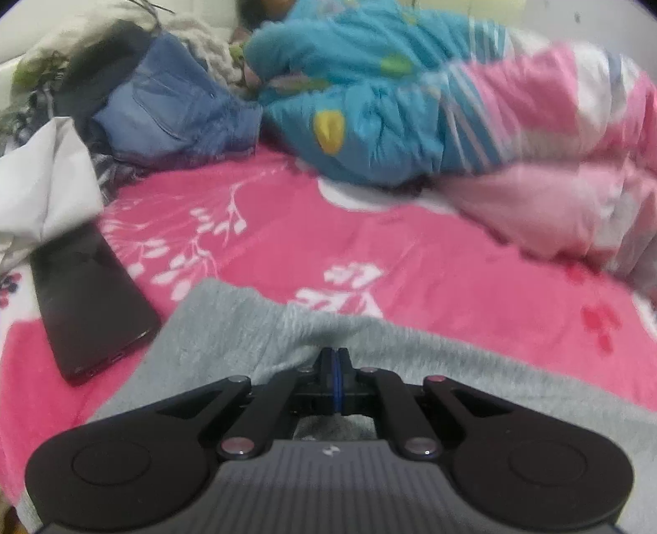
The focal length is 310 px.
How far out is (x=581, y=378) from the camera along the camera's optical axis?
19.9cm

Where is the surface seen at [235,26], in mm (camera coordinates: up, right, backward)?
(808, -309, -768)

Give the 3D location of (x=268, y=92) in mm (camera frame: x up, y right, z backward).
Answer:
(315, -107, -490)

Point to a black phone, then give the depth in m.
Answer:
[86,306], 0.175 m

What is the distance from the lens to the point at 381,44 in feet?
1.260

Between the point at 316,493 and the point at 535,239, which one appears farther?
the point at 535,239

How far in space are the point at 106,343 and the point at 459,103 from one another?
1.331 feet

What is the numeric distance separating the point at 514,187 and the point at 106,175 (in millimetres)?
499

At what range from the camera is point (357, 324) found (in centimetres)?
15.6

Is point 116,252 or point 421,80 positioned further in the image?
point 421,80

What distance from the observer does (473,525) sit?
0.035 m

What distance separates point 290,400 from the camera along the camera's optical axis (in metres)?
0.089

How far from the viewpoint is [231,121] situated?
0.415 metres

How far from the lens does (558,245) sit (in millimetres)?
321

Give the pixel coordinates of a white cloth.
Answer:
(40, 193)

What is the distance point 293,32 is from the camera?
41.2 cm

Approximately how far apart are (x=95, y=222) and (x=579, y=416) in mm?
450

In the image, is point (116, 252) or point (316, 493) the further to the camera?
point (116, 252)

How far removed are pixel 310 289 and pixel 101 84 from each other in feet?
1.307
